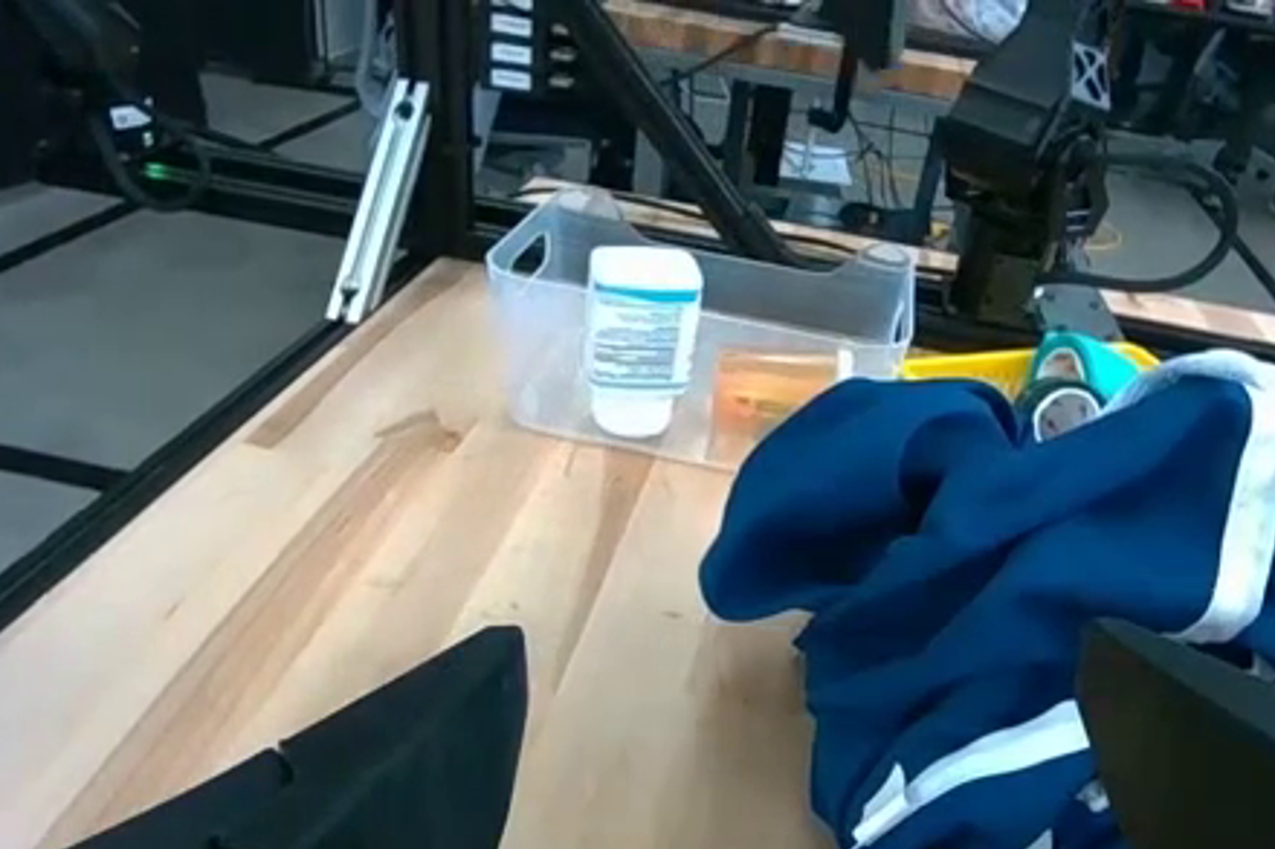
Within the frame, could more equal-width items be lined up side by side to the left of the blue garment @ (951, 534) than to its right?
[A] no
[B] yes
[B]
Suppose a robot must pull the blue garment @ (951, 534), not push it, so it lines up with the image centre. Which side of the blue garment @ (951, 534) should the gripper hold, right or left?
[A] right
[B] left
[B]
